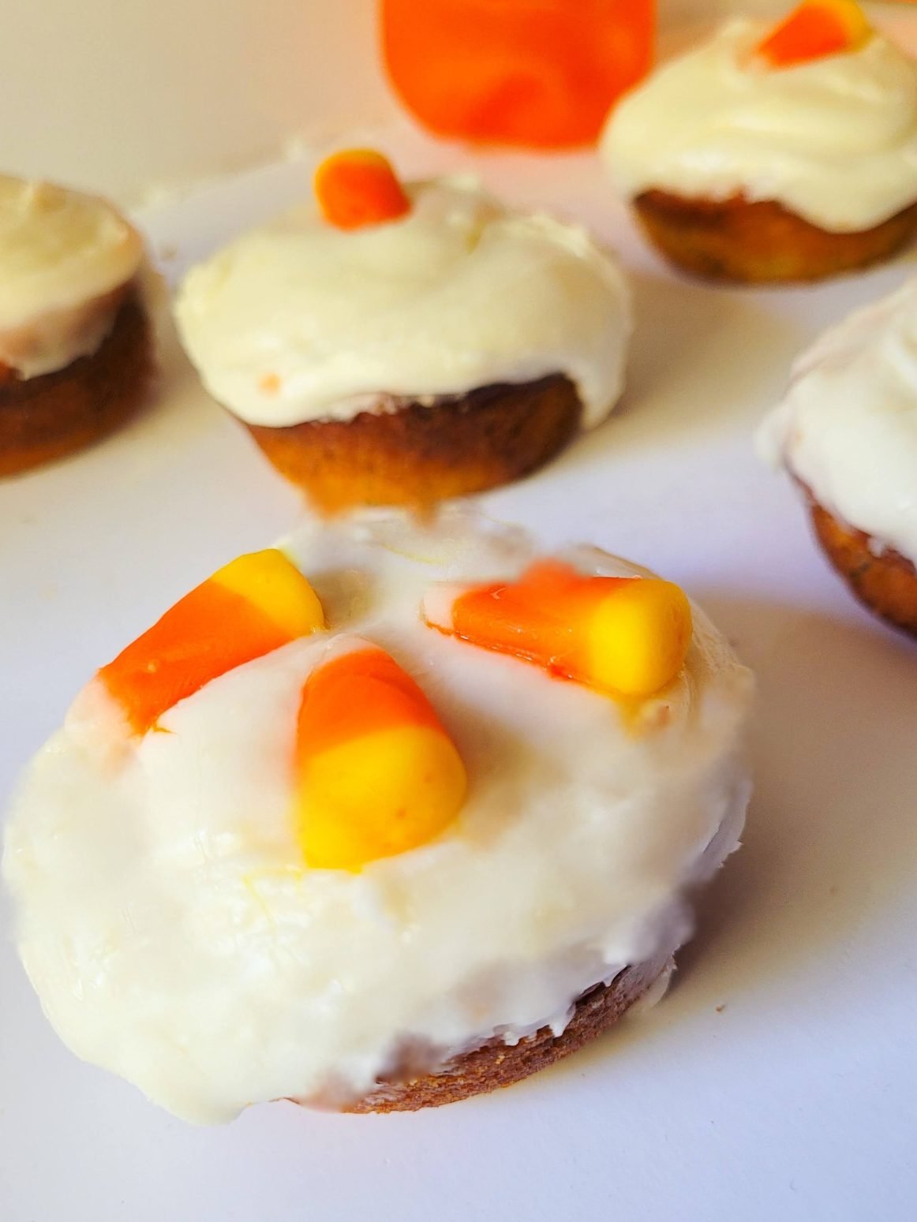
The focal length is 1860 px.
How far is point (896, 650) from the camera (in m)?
0.192
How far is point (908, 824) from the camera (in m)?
0.174
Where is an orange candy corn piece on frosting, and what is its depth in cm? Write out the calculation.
Position in the image: (574, 625)
Edge pixels: (425, 603), (690, 641)
Span in pixels = sqrt((690 - 425)**2 + (641 - 603)**2) = 268 px
Actual span ~ 2.2 cm
Distance = focal length * actual span / span in pixels = 1860 * 2.2 / 268 = 15.3 cm
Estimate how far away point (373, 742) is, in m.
0.143
